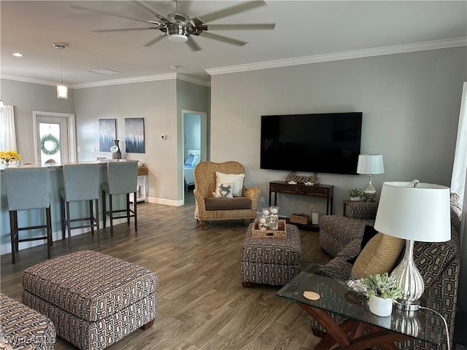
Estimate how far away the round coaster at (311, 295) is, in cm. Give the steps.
Opposite edges: (302, 294), (320, 297)
True span ≈ 10.6 cm
Span in the image = √((320 − 302)² + (297 − 294)²) = 18 px
Focal length ≈ 310 px
Depth = focal length × true span / span in the image = 310 × 10.6 / 18 = 182.6 cm
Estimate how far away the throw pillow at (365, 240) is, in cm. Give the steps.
Opposite edges: (373, 226), (346, 261)
True span ≈ 37.0 cm
Span in the image = √((373 − 346)² + (261 − 226)²) = 44 px
Depth = focal length × true span / span in the image = 310 × 37.0 / 44 = 260.7 cm
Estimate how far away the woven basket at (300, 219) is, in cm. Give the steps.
Opposite edges: (289, 218), (310, 220)
True span ≈ 33.9 cm
Span in the image = √((310 − 289)² + (220 − 218)²) = 21 px
Depth = focal length × true span / span in the image = 310 × 33.9 / 21 = 500.4 cm
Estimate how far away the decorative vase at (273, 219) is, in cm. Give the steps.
Opposite edges: (274, 206), (274, 230)
True span ≈ 25.8 cm
Span in the image = 230 − 206 = 24 px
Depth = focal length × true span / span in the image = 310 × 25.8 / 24 = 333.2 cm
